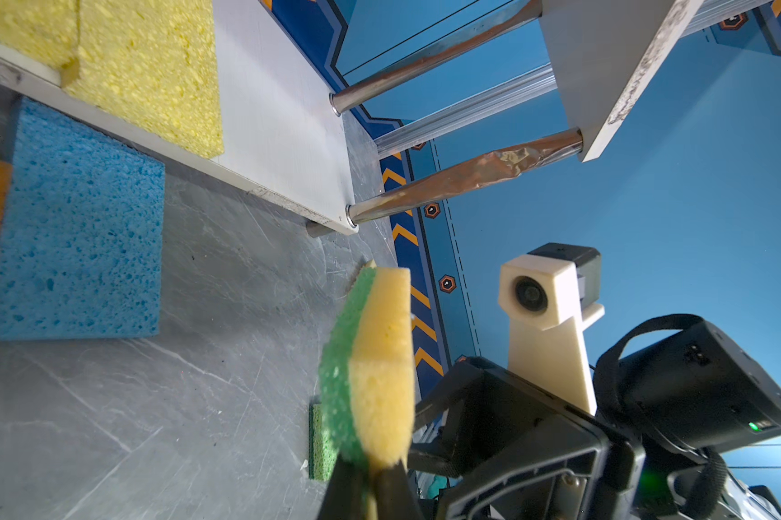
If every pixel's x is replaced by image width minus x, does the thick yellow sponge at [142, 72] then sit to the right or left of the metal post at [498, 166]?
Right.
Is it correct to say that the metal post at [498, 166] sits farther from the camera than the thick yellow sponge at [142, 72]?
Yes.
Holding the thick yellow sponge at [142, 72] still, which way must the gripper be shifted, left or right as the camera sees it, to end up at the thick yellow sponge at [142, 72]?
Left.
